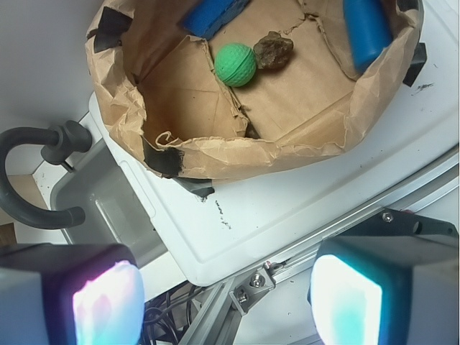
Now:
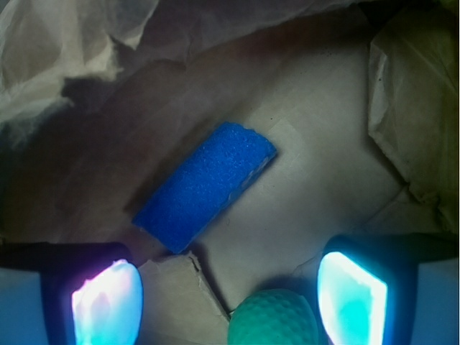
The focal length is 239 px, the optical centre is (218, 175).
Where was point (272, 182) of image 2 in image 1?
[247, 12]
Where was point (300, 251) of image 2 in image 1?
[255, 43]
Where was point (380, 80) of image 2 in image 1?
out of view
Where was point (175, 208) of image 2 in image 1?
[201, 14]
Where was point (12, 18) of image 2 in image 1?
out of view
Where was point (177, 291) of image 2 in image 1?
[195, 64]
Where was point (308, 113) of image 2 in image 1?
out of view
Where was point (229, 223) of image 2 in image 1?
[225, 32]
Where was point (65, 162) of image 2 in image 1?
out of view
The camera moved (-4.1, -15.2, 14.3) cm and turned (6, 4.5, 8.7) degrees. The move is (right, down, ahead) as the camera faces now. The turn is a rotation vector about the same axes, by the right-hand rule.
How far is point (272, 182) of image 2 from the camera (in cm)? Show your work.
Same point in image 1: (247, 12)
Lens distortion: too large to triangulate
Estimated depth: about 11.9 cm
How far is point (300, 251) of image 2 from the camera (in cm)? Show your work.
Same point in image 1: (255, 43)
Lens distortion: small
With the camera's turn undone = (255, 43) rotated by (-6, -4.5, -8.7) degrees = (217, 72)
Shift in y = 72 - 251 = -179 px
Pixels from centre = 72 - 175 = -103 px
Depth = (focal length * move down - pixels from centre * move ahead) / shift = (239 * (-15.2) - (-103) * 14.3) / (-179) = (-3632.8 - (-1472.9)) / (-179) = -2159.9 / (-179) = 12.1 cm
